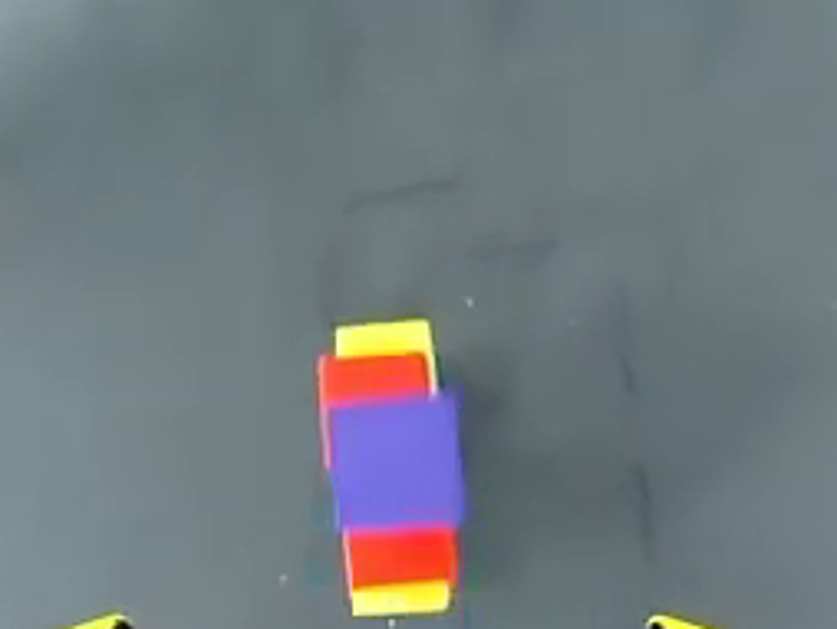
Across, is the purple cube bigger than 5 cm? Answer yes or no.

No

